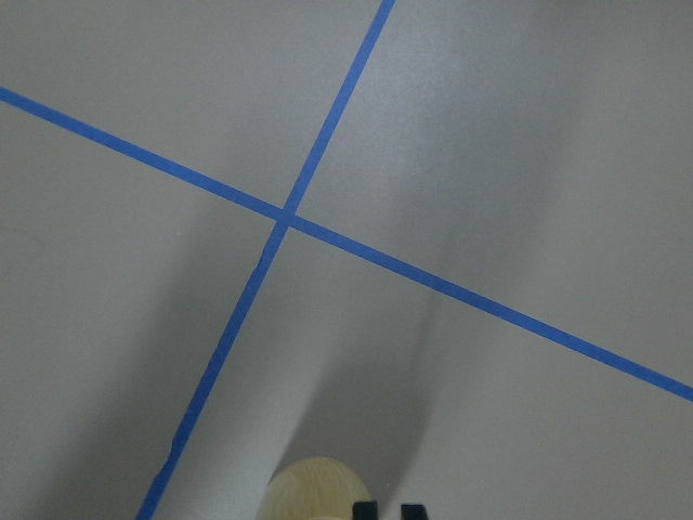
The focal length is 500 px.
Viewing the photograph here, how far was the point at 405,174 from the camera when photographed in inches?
15.56

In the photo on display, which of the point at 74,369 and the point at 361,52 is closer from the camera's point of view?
the point at 74,369

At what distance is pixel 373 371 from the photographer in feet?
1.218

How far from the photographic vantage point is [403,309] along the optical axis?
0.379m

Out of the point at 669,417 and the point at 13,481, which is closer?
the point at 13,481

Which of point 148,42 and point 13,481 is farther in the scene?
point 148,42

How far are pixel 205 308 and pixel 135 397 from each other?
0.257 feet

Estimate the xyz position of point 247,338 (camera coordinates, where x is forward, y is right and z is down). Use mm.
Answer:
(369, -74, 59)

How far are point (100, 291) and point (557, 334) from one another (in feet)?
1.130

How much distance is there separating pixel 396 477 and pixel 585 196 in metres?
0.262

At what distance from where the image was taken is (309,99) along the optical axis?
39.9 cm

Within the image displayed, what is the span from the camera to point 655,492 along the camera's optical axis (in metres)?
0.371

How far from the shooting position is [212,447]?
356 millimetres

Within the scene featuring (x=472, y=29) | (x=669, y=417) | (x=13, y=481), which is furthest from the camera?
(x=472, y=29)

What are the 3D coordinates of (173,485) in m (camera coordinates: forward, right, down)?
(0.351, -0.122, 0.160)

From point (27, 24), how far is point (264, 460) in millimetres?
385

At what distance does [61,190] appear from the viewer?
37.7 centimetres

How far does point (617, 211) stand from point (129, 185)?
15.10 inches

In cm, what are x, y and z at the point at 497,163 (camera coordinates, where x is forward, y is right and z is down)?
(40.2, 12.0, -7.6)

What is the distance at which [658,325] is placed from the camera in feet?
1.279

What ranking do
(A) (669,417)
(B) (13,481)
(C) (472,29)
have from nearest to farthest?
1. (B) (13,481)
2. (A) (669,417)
3. (C) (472,29)

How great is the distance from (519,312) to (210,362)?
0.235 metres

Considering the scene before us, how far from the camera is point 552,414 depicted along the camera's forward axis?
0.375m
